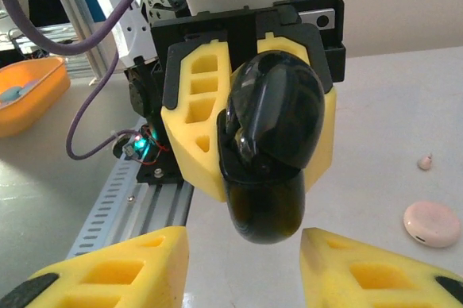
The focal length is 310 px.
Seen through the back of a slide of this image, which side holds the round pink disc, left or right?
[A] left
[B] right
A
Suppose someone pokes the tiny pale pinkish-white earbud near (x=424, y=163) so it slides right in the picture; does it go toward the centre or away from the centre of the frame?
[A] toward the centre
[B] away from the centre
B
